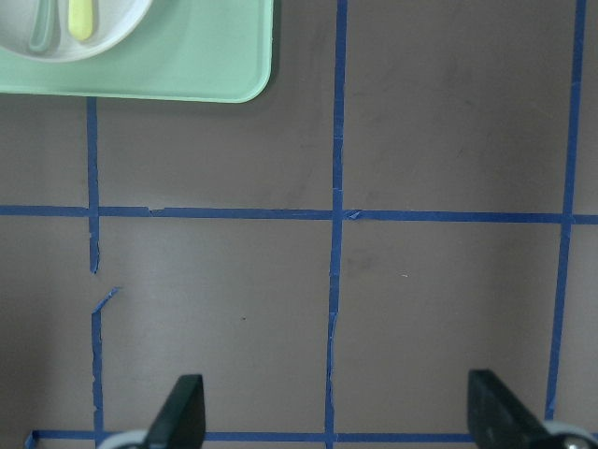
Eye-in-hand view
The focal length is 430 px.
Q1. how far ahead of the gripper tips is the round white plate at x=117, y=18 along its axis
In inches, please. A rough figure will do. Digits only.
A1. 11

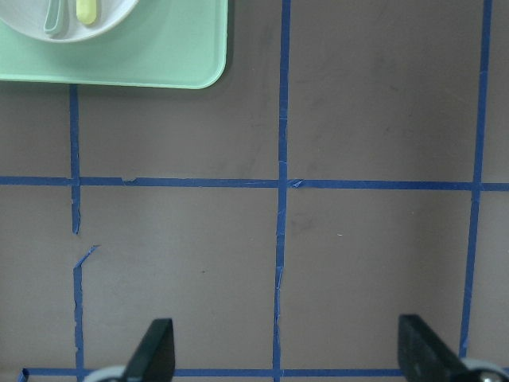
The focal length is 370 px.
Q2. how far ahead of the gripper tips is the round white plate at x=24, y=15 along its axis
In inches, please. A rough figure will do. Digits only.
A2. 11

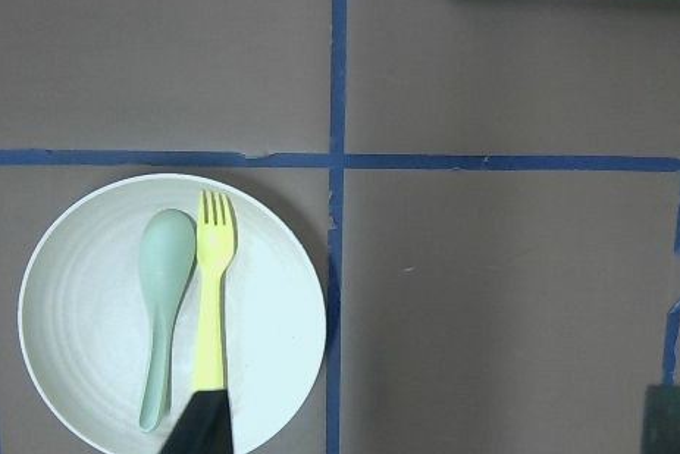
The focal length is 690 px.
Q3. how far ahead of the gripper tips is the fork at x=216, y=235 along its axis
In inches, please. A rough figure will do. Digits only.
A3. 11

